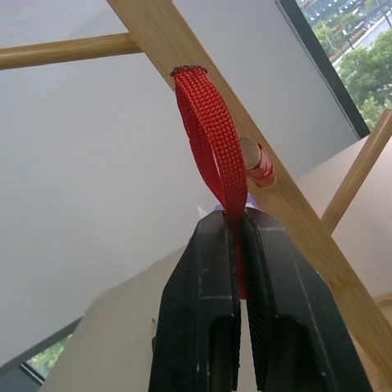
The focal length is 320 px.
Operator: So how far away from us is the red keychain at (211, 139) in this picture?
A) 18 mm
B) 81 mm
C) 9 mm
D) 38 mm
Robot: B
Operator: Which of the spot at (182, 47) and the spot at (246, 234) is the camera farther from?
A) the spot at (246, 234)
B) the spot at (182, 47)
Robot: B
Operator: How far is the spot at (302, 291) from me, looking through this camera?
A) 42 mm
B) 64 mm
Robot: B
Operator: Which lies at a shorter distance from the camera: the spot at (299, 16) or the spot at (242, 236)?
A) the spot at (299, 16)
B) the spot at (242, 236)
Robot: B
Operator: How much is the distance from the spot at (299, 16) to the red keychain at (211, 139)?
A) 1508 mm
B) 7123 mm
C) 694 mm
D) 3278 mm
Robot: C
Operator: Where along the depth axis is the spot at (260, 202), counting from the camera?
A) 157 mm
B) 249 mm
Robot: A
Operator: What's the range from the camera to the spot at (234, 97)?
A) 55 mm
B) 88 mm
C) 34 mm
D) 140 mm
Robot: D
